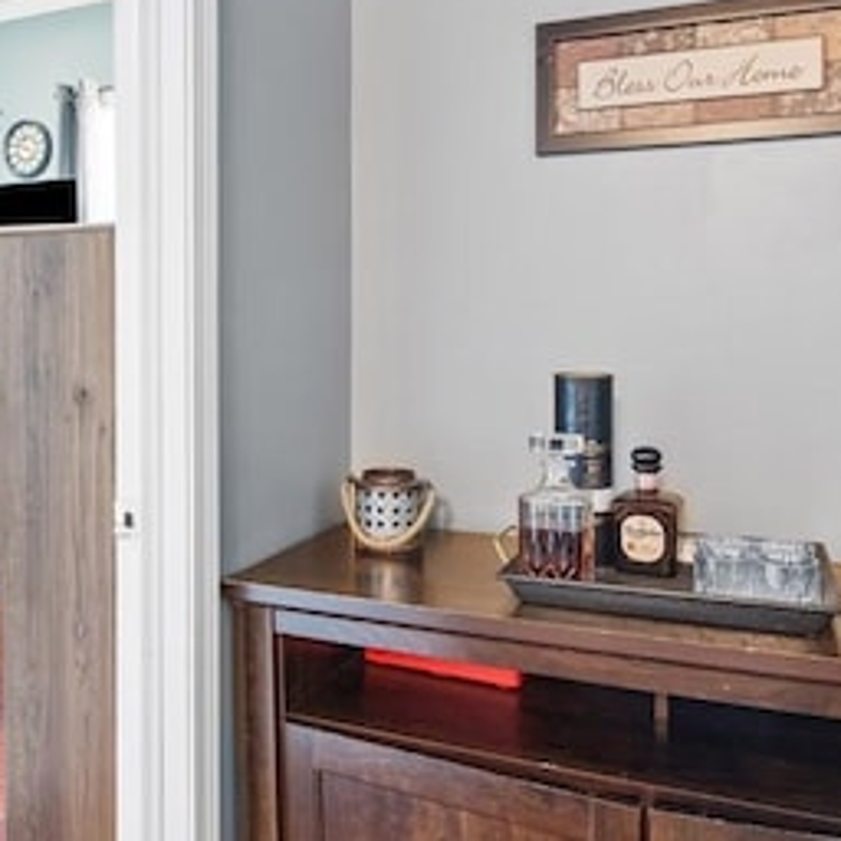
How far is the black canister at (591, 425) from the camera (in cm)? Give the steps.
Edge pixels: (586, 371), (584, 486)
True span ≈ 17.5 cm
Span in pixels = √((586 − 584)² + (486 − 371)²) = 115 px
Focal length ≈ 980 px
Distance from the camera = focal length × true span ÷ span in pixels = 980 × 17.5 ÷ 115 = 149.1 cm
